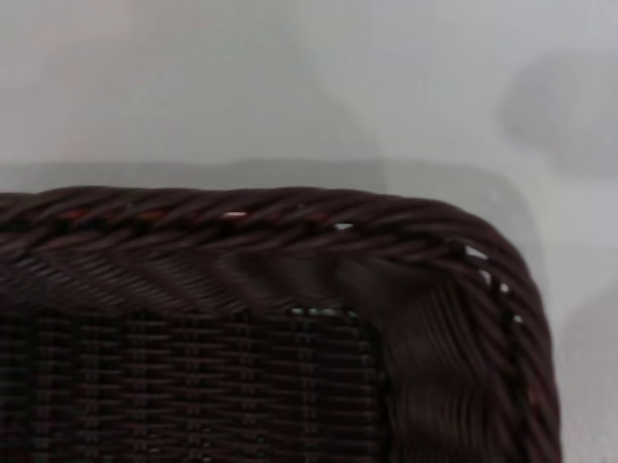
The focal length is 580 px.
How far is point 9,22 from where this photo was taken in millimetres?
220

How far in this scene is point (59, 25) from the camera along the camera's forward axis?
221 millimetres

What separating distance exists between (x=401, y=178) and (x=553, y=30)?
8.0cm

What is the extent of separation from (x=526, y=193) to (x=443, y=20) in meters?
0.072

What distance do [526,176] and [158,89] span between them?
5.56 inches

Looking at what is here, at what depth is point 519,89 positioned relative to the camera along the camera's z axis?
0.726 ft

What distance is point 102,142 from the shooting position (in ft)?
0.719

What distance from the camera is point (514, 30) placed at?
22.2cm

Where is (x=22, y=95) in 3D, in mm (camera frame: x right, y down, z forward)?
(-109, -51, 219)

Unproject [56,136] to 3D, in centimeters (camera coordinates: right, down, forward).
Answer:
(-9.6, -3.6, 21.9)

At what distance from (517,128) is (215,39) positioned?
0.118 m

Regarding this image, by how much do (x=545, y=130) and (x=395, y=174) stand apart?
0.191 ft

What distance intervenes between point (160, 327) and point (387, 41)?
0.447 feet

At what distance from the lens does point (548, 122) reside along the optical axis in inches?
8.70

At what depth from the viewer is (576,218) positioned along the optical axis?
218 mm

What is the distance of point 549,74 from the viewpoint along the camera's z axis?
0.726 ft

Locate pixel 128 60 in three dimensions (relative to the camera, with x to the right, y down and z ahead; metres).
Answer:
(-0.070, -0.065, 0.220)

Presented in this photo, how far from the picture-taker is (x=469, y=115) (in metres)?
0.221
